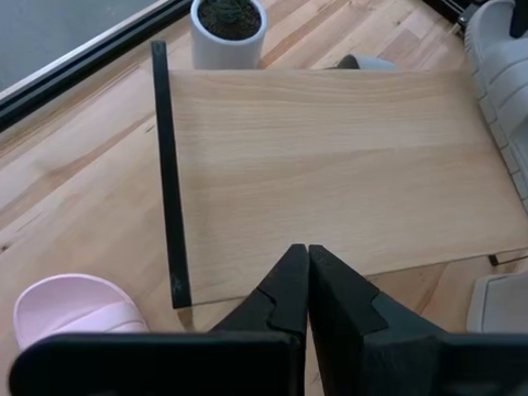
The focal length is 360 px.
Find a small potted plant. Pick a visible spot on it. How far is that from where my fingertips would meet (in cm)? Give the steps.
Where the fingertips would meet: at (313, 263), depth ≈ 11.0 cm
Small potted plant: at (230, 21), depth ≈ 42.4 cm
Forward = object depth - fingertip depth = 42.4 - 11.0 = 31.4 cm
Right of the fingertips ≈ -7.0 cm
Down from the fingertips ≈ -23.4 cm
Straight-line distance = √(forward² + right² + down²) = √(31.4² + (-7.0)² + (-23.4)²) = 39.8 cm
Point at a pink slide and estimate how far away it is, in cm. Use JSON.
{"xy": [74, 303], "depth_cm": 33.3}
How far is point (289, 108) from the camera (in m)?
0.31
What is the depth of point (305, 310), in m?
0.07
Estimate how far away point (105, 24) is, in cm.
159.7
